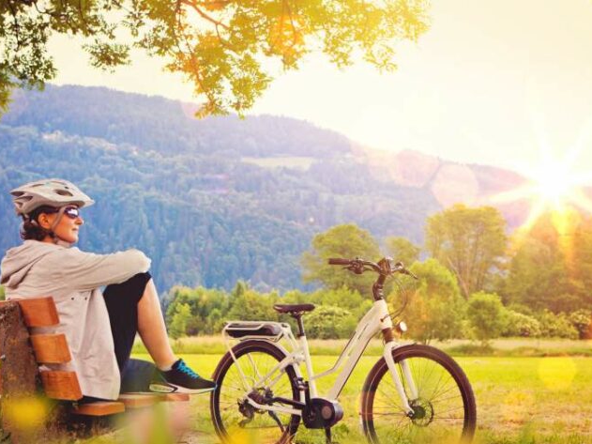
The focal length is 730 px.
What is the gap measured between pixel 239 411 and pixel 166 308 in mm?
31018

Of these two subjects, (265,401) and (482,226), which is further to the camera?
(482,226)

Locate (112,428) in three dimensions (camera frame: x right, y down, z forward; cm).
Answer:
(-112, 125, 442)

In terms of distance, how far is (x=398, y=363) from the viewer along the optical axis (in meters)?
4.68

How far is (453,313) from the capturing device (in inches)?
1234

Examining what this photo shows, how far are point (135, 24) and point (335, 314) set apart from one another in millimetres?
14468

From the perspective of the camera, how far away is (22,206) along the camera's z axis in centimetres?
438

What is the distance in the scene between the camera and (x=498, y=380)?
1798 centimetres

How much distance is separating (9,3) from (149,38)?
83.4 inches

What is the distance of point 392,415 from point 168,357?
1.50 metres

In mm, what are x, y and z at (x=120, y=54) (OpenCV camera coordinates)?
(-2857, -2720, 11861)

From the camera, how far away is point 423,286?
108 ft

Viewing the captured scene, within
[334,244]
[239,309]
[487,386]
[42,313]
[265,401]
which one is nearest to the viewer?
[42,313]

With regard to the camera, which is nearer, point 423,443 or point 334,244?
point 423,443

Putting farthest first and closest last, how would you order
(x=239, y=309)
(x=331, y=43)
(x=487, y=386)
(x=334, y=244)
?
(x=334, y=244)
(x=239, y=309)
(x=487, y=386)
(x=331, y=43)

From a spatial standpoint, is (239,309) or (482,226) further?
(482,226)

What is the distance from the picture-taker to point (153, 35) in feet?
38.2

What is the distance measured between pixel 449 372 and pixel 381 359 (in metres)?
0.49

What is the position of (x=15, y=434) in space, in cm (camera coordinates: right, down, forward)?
(-158, 119, 411)

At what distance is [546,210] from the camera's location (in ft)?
190

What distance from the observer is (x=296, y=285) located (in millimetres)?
79698

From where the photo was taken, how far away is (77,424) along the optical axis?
14.1ft

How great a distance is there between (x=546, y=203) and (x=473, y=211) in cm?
1422
